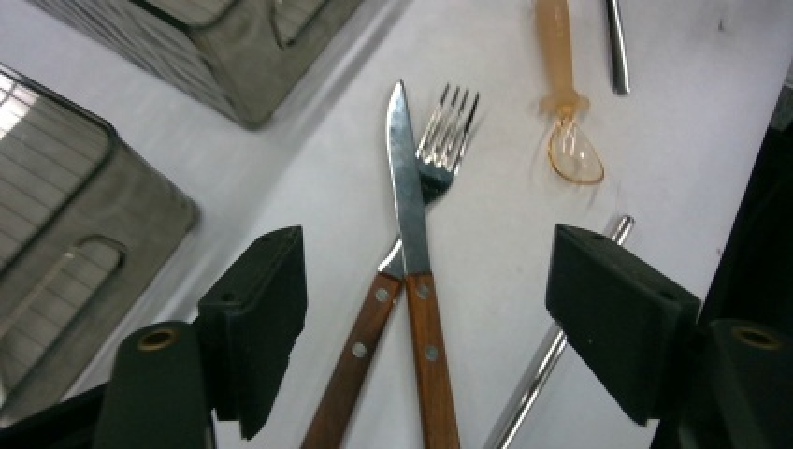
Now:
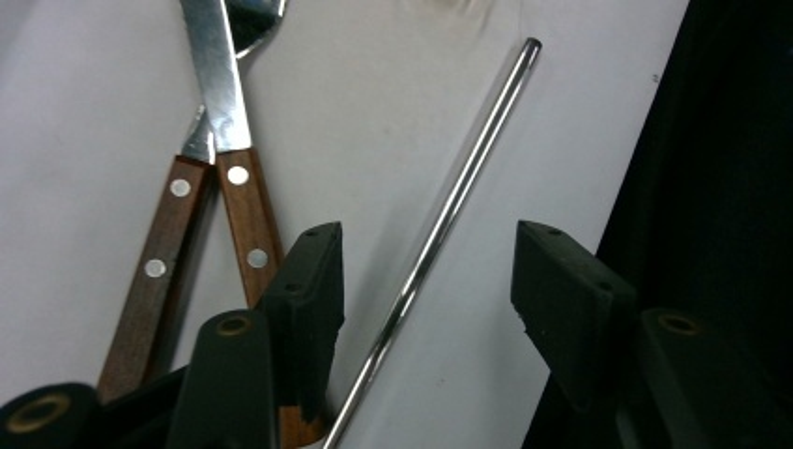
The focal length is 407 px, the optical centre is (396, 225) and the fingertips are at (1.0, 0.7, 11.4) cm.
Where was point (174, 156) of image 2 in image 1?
[377, 272]
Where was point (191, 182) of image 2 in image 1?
[389, 292]
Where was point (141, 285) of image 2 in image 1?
[346, 363]
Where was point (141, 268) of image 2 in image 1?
[348, 350]
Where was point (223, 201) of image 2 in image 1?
[407, 310]
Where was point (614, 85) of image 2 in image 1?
[687, 253]
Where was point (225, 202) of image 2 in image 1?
[409, 311]
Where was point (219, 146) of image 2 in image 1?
[410, 269]
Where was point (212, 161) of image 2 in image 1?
[405, 278]
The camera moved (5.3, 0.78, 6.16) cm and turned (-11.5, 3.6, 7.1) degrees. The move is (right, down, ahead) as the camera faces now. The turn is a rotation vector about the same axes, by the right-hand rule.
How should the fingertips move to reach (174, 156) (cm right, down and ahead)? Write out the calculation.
In image 1: (377, 272)
Lens distortion: small
Corrected for the turn = (377, 272) rotated by (11.5, -3.6, -7.1) degrees = (352, 194)
Shift in x = 352 − 174 = 178 px
Pixels from centre = 352 − 396 = -44 px
Depth = (focal length × move right − pixels from centre × move ahead) ÷ shift = (407 × 5.3 − (-44) × 6.16) ÷ 178 = (2157.1 − (-271.04)) ÷ 178 = 2428.14 ÷ 178 = 13.6 cm
Right of the camera = (x − centre x) × depth ÷ focal length = (174 − 396) × 13.6 ÷ 407 = -7.4 cm
Down from the camera = (y − centre y) × depth ÷ focal length = (156 − 225) × 13.6 ÷ 407 = -2.3 cm
From the fingertips = (right, down, depth) − fingertips = (-7.4, -2.3, 13.6) − (1.0, 0.7, 11.4) = (-8.4, -3.0, 2.2) cm
Between the fingers? no
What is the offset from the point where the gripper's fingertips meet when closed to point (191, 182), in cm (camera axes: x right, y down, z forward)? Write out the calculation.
In image 1: (389, 292)
Lens distortion: small
Corrected for the turn = (389, 292) rotated by (11.5, -3.6, -7.1) degrees = (367, 212)
Shift in x = 367 − 191 = 176 px
Pixels from centre = 367 − 396 = -29 px
Depth = (focal length × move right − pixels from centre × move ahead) ÷ shift = (407 × 5.3 − (-29) × 6.16) ÷ 176 = (2157.1 − (-178.64)) ÷ 176 = 2335.74 ÷ 176 = 13.3 cm
Right of the camera = (x − centre x) × depth ÷ focal length = (191 − 396) × 13.3 ÷ 407 = -6.7 cm
Down from the camera = (y − centre y) × depth ÷ focal length = (182 − 225) × 13.3 ÷ 407 = -1.4 cm
From the fingertips = (right, down, depth) − fingertips = (-6.7, -1.4, 13.3) − (1.0, 0.7, 11.4) = (-7.7, -2.1, 1.9) cm
Between the fingers? no
